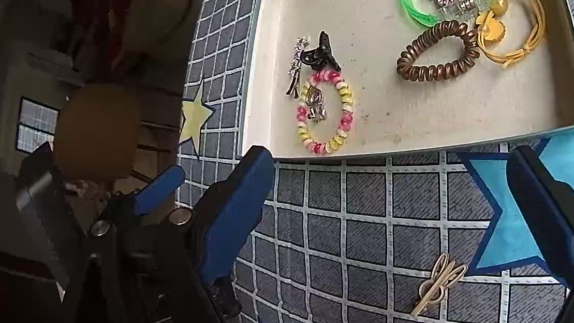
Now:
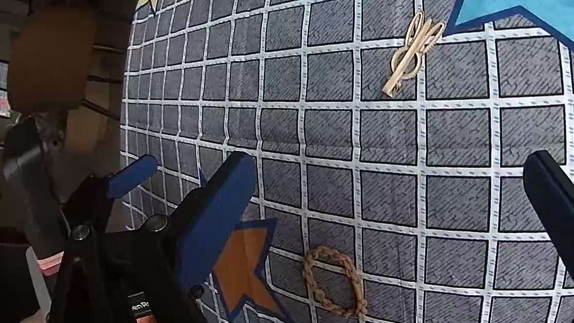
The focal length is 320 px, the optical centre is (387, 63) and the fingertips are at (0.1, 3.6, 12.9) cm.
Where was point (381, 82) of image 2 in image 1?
[411, 301]
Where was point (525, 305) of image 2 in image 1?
out of view
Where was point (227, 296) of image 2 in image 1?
out of view
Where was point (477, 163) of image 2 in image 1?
out of view
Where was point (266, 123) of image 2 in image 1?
[315, 305]
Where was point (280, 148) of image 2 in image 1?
out of view
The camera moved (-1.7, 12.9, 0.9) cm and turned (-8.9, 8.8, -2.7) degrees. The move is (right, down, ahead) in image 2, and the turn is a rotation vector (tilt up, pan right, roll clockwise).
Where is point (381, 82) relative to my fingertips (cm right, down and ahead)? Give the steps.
Match in image 1: (411, 301)
Lens distortion: too large to triangulate
Depth ≈ 19.9 cm
Right of the camera = (x - centre x) · depth / focal length = (381 - 387) · 19.9 / 320 = -0.4 cm
Down from the camera = (y - centre y) · depth / focal length = (82 - 63) · 19.9 / 320 = 1.2 cm
From the fingertips = (right, down, depth) - fingertips = (-0.4, 1.2, 19.9) - (0.1, 3.6, 12.9) = (-0.5, -2.4, 7.0) cm
Between the fingers? no
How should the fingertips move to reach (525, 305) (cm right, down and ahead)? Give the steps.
Match in image 1: out of view, so can't triangulate
Depth ≈ 13.7 cm
Right of the camera ≈ 8.2 cm
Down from the camera ≈ 14.4 cm
From the fingertips = (right, down, depth) - fingertips = (8.2, 14.4, 13.7) - (0.1, 3.6, 12.9) = (8.1, 10.8, 0.8) cm
Between the fingers? no
